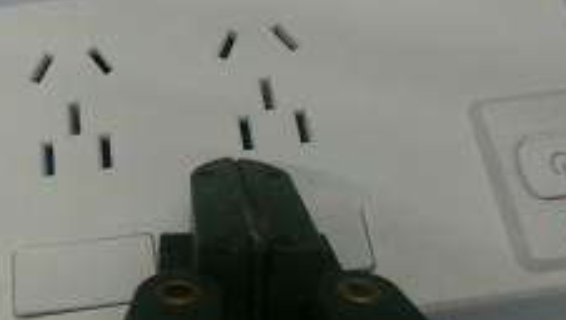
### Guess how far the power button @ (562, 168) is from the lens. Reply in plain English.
Along the camera's viewing axis, the power button @ (562, 168) is 12.6 cm out.

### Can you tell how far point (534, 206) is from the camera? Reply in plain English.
The z-distance from the camera to point (534, 206) is 12.3 cm.

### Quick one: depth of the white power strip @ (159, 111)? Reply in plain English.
In this image, the depth of the white power strip @ (159, 111) is roughly 12.1 cm.

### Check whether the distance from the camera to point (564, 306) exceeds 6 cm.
yep

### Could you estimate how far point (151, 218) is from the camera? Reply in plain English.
The range from the camera to point (151, 218) is 11.2 cm.

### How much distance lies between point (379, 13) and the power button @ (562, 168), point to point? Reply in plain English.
The actual distance between point (379, 13) and the power button @ (562, 168) is close to 5.3 cm.

